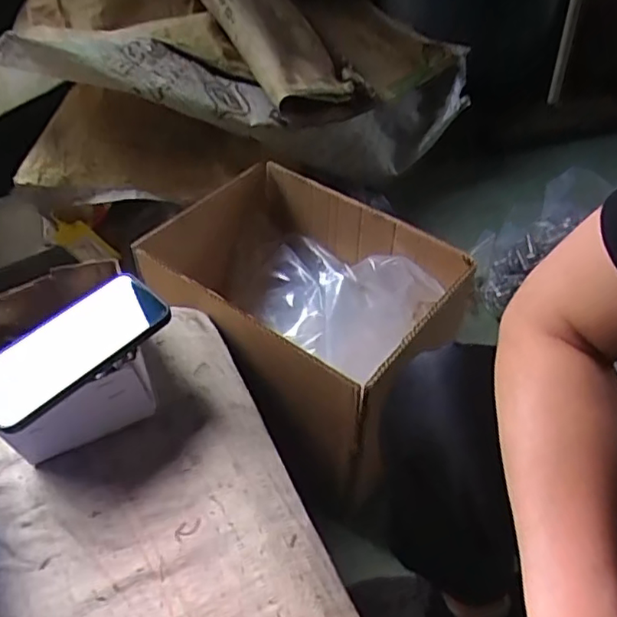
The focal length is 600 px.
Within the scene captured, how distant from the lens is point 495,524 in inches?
16.39

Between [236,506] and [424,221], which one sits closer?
[236,506]

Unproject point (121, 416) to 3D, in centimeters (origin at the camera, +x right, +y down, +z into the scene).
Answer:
(-17.1, 9.8, 54.8)

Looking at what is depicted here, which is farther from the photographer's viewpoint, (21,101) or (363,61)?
(363,61)

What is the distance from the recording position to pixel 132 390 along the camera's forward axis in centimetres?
53.0

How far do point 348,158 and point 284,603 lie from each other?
0.762 meters

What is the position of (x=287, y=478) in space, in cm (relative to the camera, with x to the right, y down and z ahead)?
(-1.9, 15.3, 53.9)

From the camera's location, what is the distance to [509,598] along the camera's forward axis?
591 millimetres

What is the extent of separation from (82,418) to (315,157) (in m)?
0.607

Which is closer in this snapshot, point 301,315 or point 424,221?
point 301,315

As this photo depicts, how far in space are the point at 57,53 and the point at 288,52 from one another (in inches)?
14.32

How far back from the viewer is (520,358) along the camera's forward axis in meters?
0.374

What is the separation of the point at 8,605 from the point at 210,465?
0.185 metres

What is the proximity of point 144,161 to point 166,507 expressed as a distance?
590mm

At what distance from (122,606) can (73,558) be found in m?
0.061

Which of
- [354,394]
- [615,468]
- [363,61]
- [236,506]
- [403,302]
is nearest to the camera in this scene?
[615,468]

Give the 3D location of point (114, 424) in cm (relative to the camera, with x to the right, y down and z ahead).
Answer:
(-17.8, 10.7, 55.1)

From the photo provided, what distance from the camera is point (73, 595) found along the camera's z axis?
1.532 ft

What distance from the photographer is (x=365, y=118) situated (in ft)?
3.450

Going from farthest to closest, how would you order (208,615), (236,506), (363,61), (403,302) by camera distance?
1. (363,61)
2. (403,302)
3. (236,506)
4. (208,615)

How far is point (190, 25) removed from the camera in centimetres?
102.3

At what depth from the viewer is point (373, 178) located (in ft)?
3.569

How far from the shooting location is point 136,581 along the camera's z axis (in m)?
0.471
